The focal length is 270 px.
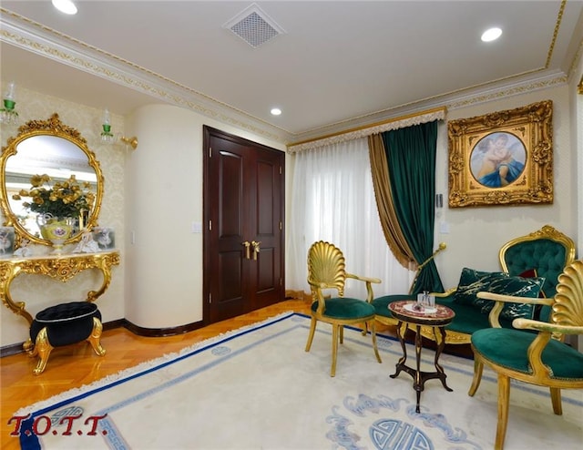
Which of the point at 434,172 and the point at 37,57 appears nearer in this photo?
the point at 37,57

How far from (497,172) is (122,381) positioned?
13.4 feet

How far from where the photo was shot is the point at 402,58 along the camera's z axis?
98.3 inches

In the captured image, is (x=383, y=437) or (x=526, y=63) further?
(x=526, y=63)

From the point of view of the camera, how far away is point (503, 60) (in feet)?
8.27

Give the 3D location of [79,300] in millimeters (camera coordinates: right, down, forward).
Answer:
(-2396, 850, 3098)

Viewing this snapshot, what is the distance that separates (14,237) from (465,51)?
452cm

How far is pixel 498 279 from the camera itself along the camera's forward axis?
2553mm

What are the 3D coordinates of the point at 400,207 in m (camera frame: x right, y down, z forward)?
(1.42, -0.23, 3.57)

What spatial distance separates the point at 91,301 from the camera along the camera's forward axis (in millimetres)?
3109

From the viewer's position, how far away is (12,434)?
1.59m

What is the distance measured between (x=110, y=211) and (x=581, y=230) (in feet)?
15.6

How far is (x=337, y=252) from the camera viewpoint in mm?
3018

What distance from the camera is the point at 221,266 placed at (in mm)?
3693

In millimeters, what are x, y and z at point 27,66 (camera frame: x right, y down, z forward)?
(-2284, -1377, 2371)

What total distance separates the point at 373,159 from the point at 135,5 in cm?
302

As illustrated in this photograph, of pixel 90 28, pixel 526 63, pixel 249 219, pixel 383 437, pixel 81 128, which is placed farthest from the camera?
pixel 249 219

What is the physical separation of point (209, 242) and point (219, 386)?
1.84 meters

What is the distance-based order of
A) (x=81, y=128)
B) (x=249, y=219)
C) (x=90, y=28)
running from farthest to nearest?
1. (x=249, y=219)
2. (x=81, y=128)
3. (x=90, y=28)

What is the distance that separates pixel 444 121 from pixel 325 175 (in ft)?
5.75

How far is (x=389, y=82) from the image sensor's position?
2.91m

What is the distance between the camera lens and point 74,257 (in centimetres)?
271

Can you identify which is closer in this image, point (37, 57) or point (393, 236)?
point (37, 57)
